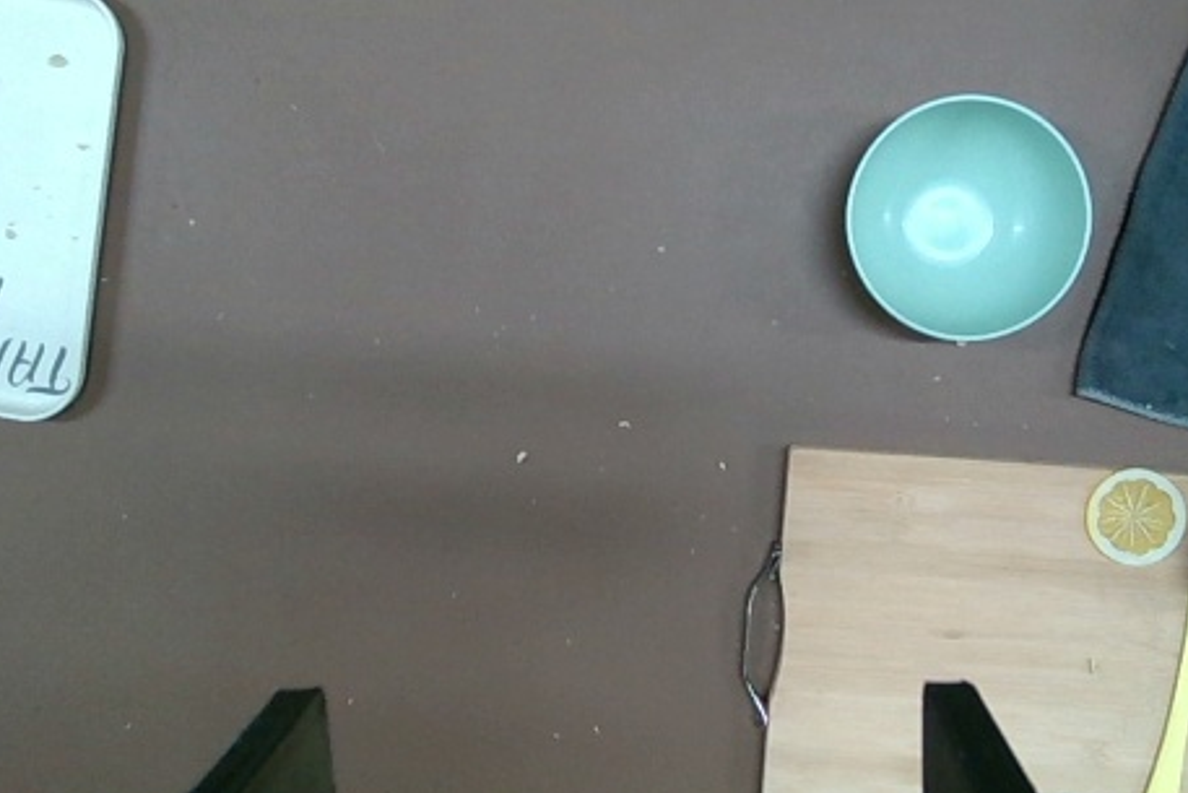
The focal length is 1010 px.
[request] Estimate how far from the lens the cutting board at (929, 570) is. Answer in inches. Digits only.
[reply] 23.6
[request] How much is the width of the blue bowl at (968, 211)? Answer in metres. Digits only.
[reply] 0.132
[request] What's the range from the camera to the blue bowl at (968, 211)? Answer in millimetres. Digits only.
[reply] 581
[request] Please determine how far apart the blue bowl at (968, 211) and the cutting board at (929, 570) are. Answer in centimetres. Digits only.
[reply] 21.3
